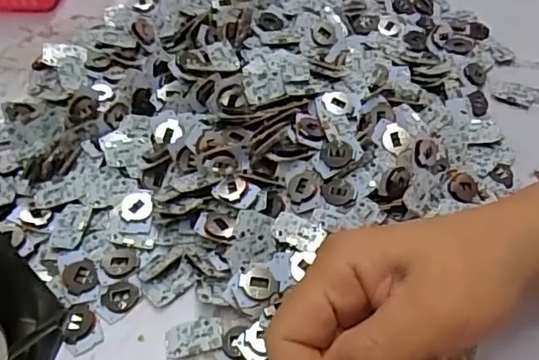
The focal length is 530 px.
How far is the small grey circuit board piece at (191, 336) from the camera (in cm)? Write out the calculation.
Opposite edges: (165, 345), (223, 331)
Actual size ~ 3.2 cm
Size in pixels = sqrt((223 - 165)**2 + (345 - 331)**2) = 60 px
Depth = focal length * actual size / size in pixels = 530 * 3.2 / 60 = 28.3 cm
